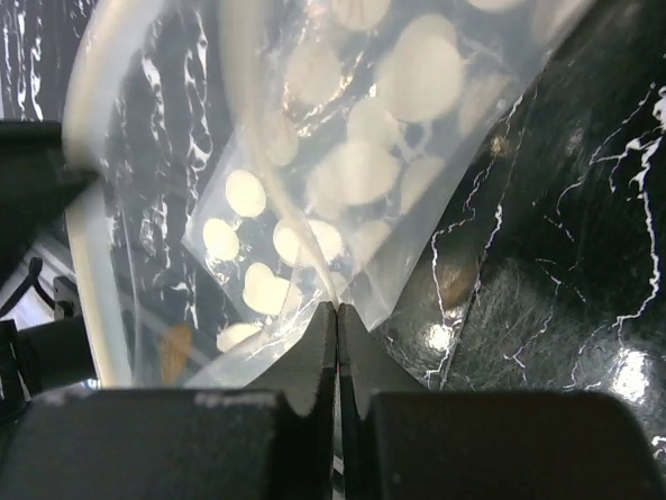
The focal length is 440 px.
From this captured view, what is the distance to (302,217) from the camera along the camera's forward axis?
24.2 cm

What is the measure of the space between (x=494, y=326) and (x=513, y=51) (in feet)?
0.37

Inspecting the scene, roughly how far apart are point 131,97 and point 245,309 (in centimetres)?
19.1

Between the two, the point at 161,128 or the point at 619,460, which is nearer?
the point at 619,460

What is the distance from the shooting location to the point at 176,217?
0.33 m

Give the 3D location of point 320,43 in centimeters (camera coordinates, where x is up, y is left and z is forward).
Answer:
(10.2, 0.6, 21.8)

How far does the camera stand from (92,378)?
1.368 feet

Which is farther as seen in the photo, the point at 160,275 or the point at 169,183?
the point at 160,275

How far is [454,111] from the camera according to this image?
0.19 m

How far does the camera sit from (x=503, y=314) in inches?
7.33

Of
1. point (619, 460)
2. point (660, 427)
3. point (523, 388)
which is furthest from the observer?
point (523, 388)

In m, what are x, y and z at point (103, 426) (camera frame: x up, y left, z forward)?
(-0.013, 0.017, 0.033)

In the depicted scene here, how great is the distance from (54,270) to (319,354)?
0.49 metres

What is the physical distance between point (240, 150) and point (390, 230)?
11.0 cm

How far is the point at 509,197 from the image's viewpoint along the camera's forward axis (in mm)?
177

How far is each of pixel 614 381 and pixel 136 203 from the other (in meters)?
0.34

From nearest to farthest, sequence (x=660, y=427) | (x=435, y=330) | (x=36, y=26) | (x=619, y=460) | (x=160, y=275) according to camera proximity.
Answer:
(x=619, y=460) < (x=660, y=427) < (x=435, y=330) < (x=160, y=275) < (x=36, y=26)

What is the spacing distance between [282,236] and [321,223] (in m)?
0.03

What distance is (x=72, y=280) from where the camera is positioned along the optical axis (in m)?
0.47

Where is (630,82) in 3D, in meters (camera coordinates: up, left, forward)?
(0.057, -0.101, 0.147)

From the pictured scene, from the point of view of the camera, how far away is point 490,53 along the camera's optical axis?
0.571ft

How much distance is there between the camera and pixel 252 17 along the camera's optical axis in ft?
0.81

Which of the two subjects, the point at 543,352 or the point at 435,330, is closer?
the point at 543,352
